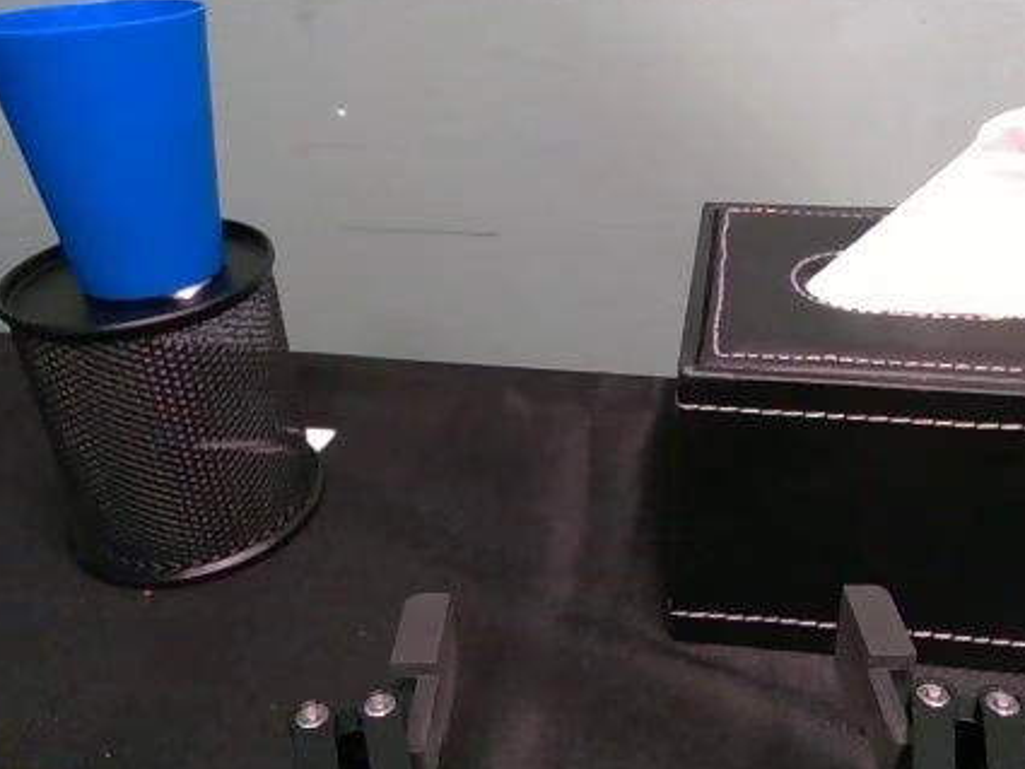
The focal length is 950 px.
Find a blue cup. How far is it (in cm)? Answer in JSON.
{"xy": [100, 83], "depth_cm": 25.3}
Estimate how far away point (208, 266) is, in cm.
29.7
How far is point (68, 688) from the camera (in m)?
0.275
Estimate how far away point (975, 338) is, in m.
0.261
